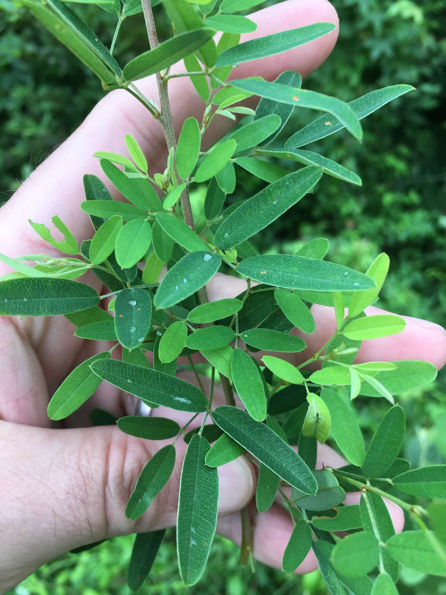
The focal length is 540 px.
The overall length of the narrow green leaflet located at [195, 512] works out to 0.037m.
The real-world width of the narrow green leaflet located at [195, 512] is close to 0.009m.
